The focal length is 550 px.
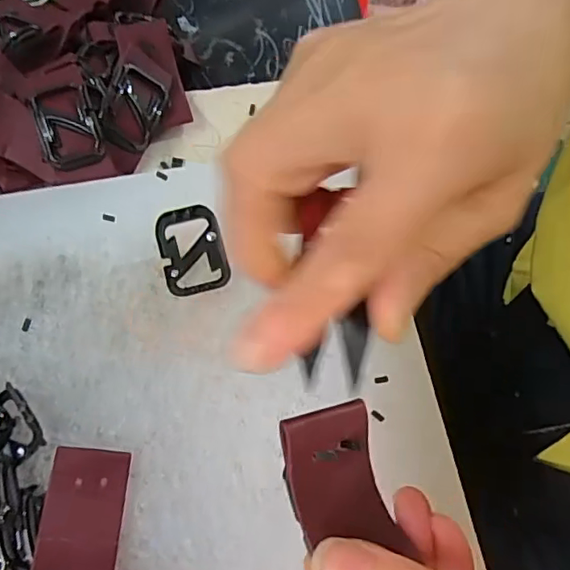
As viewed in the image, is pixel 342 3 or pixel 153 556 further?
pixel 342 3

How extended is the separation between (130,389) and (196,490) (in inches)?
1.91

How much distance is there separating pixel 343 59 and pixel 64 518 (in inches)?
6.84

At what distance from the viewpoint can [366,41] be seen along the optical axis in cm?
14.6

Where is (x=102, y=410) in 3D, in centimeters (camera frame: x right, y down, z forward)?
(-7.3, 5.0, 21.5)

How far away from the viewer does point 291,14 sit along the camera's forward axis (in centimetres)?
35.0

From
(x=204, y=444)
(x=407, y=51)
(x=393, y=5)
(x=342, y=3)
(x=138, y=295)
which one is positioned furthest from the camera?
(x=393, y=5)

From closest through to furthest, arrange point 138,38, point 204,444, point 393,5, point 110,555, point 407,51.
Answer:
point 407,51
point 110,555
point 204,444
point 138,38
point 393,5

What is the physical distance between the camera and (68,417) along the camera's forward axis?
214 millimetres

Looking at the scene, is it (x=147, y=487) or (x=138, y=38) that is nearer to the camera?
(x=147, y=487)

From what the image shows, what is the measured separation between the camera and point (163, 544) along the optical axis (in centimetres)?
19.7

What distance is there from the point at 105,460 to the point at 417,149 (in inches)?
6.12

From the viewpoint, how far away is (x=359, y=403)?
15.9 centimetres

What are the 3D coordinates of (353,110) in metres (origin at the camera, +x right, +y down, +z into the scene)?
(0.017, -0.042, 0.136)

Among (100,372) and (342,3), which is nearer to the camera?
(100,372)

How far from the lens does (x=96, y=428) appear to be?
21.2cm

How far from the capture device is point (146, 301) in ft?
0.77

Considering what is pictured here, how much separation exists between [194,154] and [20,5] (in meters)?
0.16

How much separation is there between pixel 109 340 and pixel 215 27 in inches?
8.76

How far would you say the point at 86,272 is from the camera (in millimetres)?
238

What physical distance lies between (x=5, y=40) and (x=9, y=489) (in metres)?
0.22

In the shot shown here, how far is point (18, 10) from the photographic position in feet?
1.12

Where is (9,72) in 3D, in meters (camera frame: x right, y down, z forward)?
(-0.139, -0.107, 0.280)
